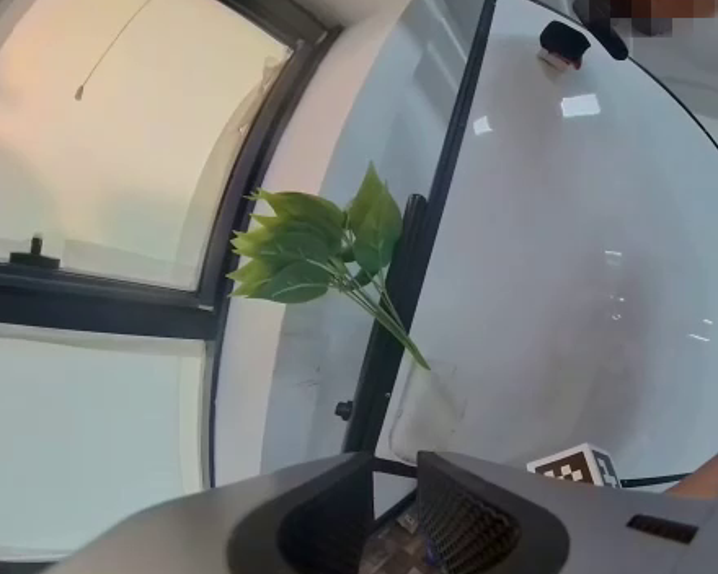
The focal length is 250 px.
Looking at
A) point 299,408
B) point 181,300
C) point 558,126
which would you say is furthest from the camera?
point 181,300

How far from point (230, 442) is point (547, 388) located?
1.970 ft

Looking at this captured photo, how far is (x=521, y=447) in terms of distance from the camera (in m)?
0.241

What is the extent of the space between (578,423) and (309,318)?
17.68 inches

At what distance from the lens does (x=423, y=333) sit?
265 mm

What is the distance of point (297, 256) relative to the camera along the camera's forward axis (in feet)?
0.756

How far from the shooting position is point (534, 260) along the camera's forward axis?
0.252 meters

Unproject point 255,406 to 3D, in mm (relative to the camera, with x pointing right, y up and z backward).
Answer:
(-184, -198, -384)

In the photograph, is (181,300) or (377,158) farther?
(181,300)

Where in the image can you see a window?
(48, 224)

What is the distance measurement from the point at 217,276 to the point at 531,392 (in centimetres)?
62.6

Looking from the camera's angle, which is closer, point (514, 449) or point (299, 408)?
point (514, 449)

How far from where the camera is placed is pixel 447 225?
0.877 feet

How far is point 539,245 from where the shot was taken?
0.828 ft

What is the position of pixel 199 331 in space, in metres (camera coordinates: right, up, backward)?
(-0.366, -0.090, -0.524)

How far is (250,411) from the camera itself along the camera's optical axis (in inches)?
15.53

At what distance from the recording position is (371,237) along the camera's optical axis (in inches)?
9.06

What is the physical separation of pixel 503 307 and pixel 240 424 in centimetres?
49.6
